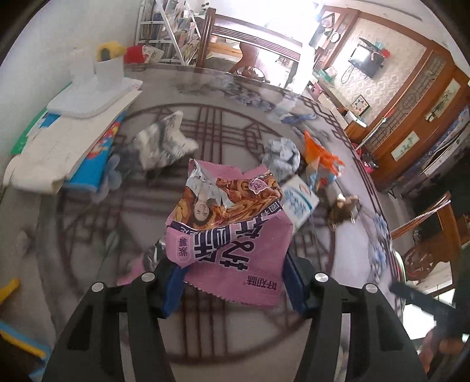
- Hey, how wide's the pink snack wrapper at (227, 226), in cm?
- approximately 7.3 centimeters
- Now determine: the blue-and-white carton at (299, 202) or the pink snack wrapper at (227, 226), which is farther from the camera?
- the blue-and-white carton
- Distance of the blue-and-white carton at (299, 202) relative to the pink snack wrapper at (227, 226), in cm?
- approximately 15.7 centimeters
